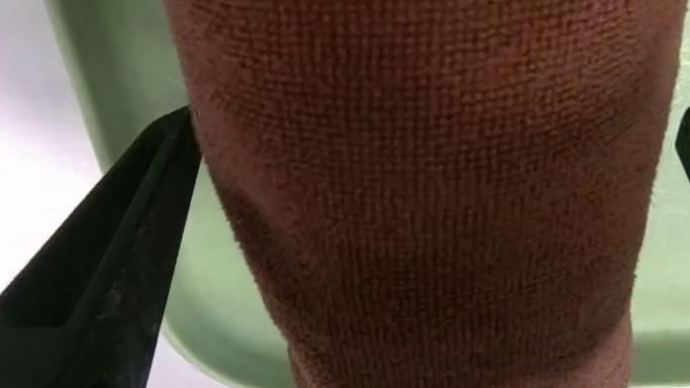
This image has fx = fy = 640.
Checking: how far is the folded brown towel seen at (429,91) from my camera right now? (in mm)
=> 70
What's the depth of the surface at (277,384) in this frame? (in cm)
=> 17.4
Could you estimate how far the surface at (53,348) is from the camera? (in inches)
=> 2.9
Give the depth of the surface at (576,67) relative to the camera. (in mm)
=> 70
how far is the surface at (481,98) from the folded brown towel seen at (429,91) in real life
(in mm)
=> 6
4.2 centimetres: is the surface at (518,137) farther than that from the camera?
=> yes
